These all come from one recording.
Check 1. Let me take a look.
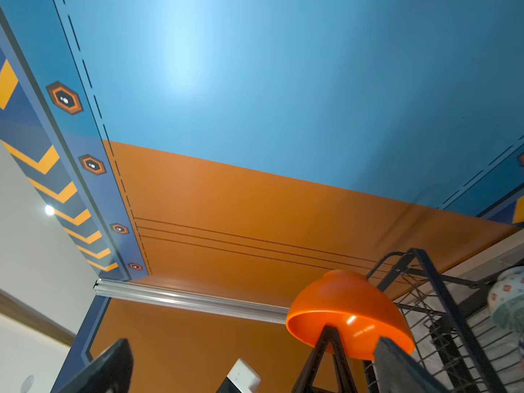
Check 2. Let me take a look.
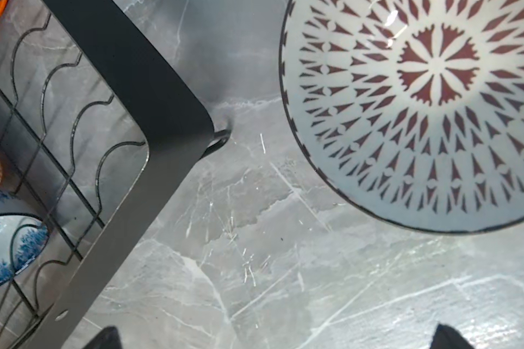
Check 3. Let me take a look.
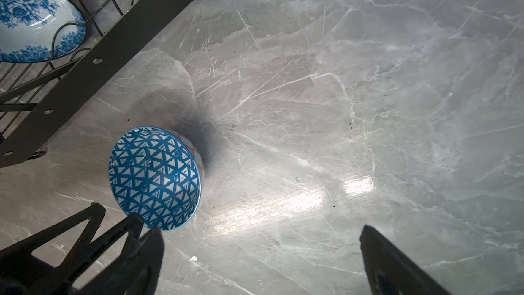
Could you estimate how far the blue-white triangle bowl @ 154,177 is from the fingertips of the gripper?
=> 0.233m.
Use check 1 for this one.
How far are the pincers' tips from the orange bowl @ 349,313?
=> 0.137m.
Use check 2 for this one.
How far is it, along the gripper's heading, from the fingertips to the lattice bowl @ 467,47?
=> 0.094m.
